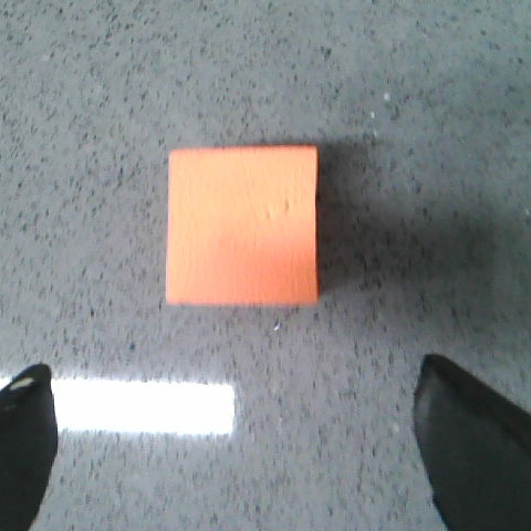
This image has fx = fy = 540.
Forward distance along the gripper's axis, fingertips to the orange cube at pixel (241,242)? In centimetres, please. The orange cube at pixel (241,242): 10.5cm.
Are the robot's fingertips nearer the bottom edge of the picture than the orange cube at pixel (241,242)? Yes.
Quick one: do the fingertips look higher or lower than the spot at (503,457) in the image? The fingertips are higher in the image.
